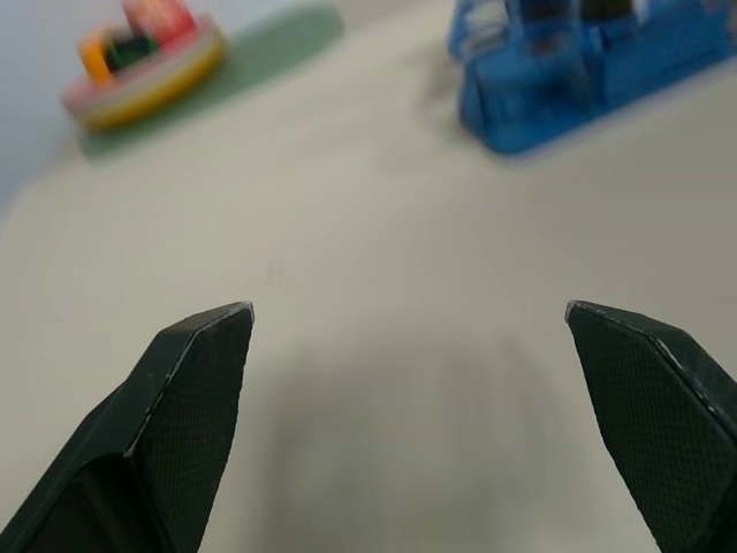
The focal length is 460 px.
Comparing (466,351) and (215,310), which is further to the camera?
(466,351)

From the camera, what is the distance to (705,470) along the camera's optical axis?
0.061 metres

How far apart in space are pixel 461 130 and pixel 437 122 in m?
0.020

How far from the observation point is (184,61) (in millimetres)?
470

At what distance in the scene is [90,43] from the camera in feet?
1.695

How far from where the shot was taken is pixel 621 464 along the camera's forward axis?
0.266ft

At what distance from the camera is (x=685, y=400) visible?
0.064m

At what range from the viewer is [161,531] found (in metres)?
0.062

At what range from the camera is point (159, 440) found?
2.43 inches

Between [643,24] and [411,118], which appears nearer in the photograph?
[643,24]

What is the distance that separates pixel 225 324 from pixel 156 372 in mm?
21

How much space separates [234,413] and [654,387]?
7.3 cm

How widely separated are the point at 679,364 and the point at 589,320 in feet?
0.089

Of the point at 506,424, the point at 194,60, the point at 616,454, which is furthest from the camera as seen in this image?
the point at 194,60

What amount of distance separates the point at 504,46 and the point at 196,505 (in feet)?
0.810

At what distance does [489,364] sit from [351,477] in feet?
0.182

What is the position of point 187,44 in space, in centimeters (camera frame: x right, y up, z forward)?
(-19.1, 24.6, 47.9)

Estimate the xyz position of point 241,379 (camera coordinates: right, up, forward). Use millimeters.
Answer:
(-26, -21, 93)

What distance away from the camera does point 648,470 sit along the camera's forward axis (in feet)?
0.240

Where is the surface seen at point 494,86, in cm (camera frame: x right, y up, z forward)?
(6.1, 9.3, 22.3)

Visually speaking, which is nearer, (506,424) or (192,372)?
(192,372)

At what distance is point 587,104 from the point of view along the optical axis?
9.06 inches

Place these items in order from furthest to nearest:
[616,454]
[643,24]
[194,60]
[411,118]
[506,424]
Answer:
[194,60], [411,118], [643,24], [506,424], [616,454]
